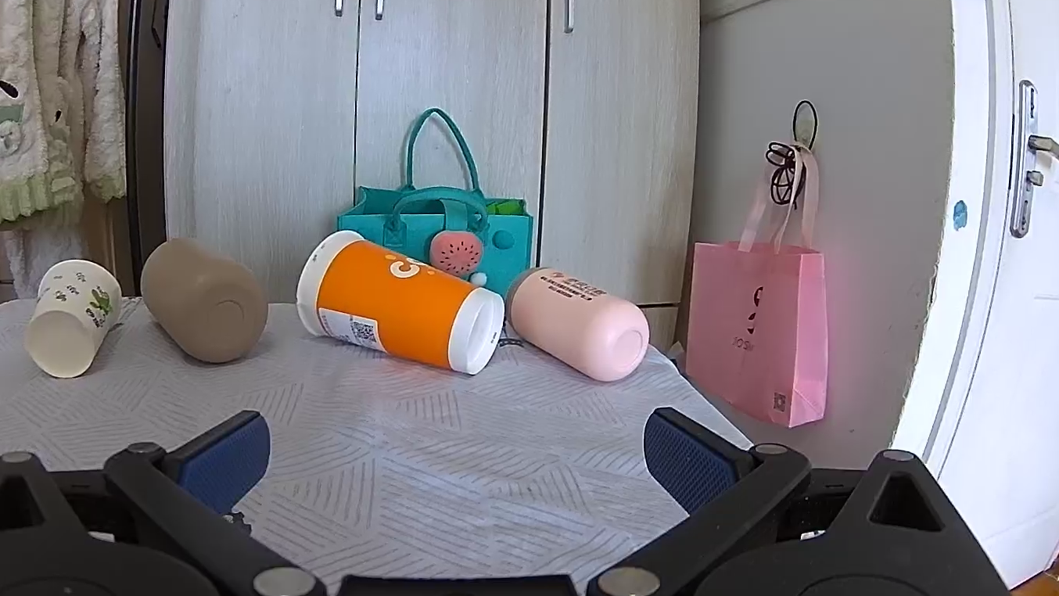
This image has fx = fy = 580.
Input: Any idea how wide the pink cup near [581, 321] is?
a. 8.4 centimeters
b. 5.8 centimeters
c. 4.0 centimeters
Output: b.
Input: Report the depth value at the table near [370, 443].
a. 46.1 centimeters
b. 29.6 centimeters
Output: b.
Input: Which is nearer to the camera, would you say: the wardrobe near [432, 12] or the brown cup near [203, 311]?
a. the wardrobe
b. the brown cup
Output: b.
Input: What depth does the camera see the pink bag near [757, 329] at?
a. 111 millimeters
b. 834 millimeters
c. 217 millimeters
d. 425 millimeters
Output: b.
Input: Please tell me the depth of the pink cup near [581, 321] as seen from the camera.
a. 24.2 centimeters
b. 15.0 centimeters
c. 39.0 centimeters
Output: c.
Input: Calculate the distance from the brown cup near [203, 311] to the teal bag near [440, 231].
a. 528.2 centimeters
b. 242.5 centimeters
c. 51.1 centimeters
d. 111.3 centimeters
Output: c.
